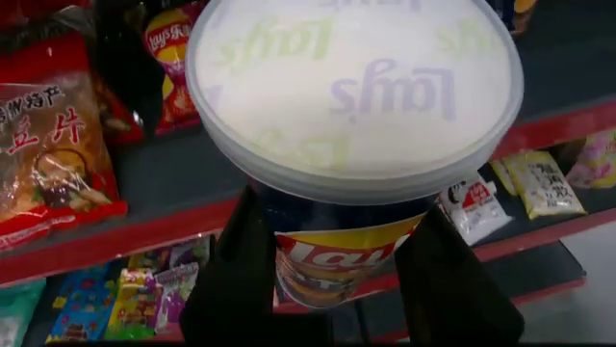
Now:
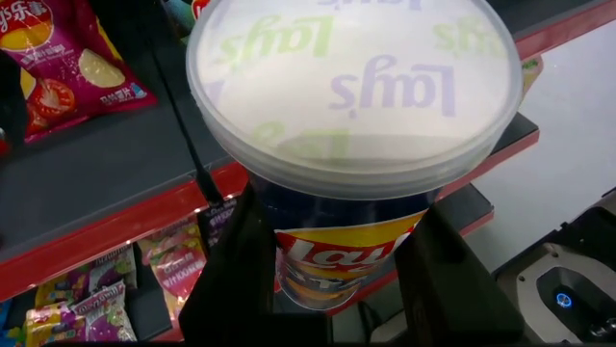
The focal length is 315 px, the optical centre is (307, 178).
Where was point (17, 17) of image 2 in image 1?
[173, 37]
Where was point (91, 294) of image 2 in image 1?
[171, 268]
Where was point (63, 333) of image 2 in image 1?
[144, 295]
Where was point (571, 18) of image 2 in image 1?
out of view
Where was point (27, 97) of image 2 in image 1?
[165, 98]
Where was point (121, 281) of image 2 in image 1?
[196, 263]
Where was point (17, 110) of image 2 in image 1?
[155, 106]
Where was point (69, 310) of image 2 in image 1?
[153, 277]
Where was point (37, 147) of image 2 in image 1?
[163, 138]
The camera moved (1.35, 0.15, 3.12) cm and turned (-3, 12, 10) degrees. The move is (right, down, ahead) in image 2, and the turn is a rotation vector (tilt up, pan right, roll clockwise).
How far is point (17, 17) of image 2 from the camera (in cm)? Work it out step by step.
Same point in image 1: (173, 37)
Lens distortion: small
With the camera's turn undone = (173, 37) rotated by (3, -12, -10) degrees = (52, 32)
Parallax in x = 52 - 17 = 35 px
Pixels from centre = 52 - 307 = -255 px
Depth = (focal length * move right - pixels from centre * move ahead) / parallax = (315 * 1.35 - (-255) * 3.12) / 35 = (425.25 - (-795.6)) / 35 = 1220.85 / 35 = 34.9 cm
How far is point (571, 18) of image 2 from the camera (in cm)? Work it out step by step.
Same point in image 1: out of view, so can't triangulate
Depth ≈ 47.0 cm
